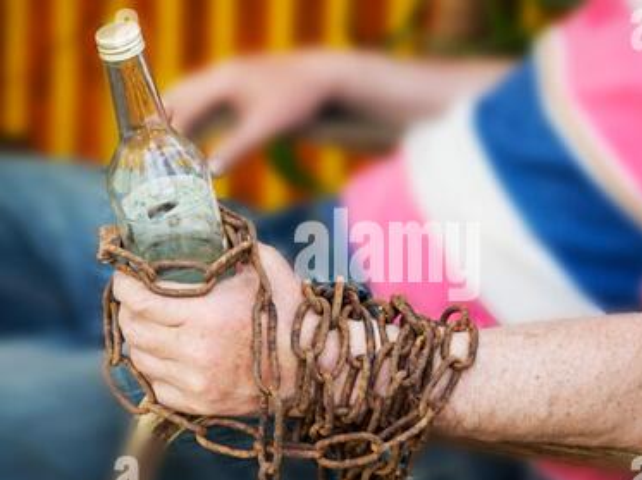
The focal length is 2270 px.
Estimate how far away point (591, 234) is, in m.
1.840
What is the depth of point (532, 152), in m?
1.921
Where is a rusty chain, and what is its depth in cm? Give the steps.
Pixel: (326, 401)
Edge pixels: (105, 291), (429, 425)
Span in the image = √((429 − 105)² + (425 − 291)²) = 351 px
Actual span ≈ 24.0 cm
Depth = focal length × actual span / span in the image = 2270 × 24.0 / 351 = 155.2 cm
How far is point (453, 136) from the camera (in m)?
2.062
